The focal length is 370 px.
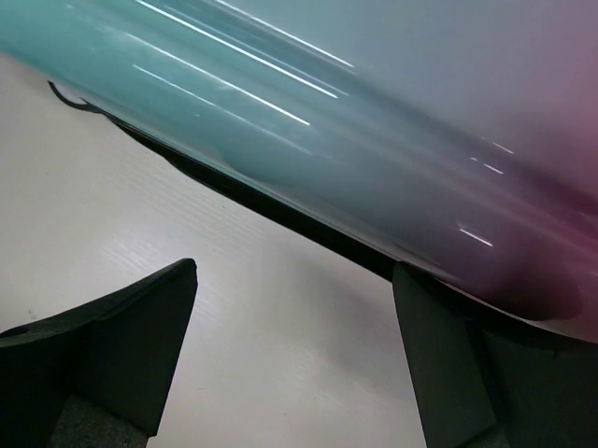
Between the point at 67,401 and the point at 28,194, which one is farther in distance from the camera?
the point at 28,194

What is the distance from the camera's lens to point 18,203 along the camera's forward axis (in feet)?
1.029

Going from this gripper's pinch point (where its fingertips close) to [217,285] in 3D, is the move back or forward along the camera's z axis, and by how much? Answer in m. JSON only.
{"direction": "forward", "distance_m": 0.160}

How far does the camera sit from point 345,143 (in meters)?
0.083

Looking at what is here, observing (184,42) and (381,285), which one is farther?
(381,285)

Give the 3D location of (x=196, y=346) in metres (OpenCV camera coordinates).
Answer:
(-0.095, 0.108, 0.314)

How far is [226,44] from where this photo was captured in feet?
0.288

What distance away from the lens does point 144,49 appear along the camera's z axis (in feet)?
0.289

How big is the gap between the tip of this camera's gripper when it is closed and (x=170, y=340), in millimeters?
53

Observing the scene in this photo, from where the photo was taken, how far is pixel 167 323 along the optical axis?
0.394ft

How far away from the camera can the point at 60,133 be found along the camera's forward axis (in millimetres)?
307

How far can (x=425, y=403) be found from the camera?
4.21 inches

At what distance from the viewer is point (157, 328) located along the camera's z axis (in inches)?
4.43

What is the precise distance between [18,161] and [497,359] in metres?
0.381

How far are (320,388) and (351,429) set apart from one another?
0.045m

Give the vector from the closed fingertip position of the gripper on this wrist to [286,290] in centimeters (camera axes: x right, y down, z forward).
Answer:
(-1.2, 3.9, 15.6)

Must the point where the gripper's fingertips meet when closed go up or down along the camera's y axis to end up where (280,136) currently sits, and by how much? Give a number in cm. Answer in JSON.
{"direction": "up", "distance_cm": 3.9}

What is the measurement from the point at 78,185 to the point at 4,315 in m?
0.137

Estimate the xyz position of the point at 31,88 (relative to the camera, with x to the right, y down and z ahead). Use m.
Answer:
(-0.232, -0.112, 0.305)

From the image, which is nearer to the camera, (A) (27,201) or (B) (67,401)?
(B) (67,401)

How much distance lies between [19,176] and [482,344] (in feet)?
1.233

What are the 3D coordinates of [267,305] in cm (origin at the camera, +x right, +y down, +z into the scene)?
(-3.3, 7.1, 30.8)

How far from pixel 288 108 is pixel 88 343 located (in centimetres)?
6.8

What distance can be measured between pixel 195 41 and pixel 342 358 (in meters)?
0.277

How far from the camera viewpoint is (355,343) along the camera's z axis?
306mm
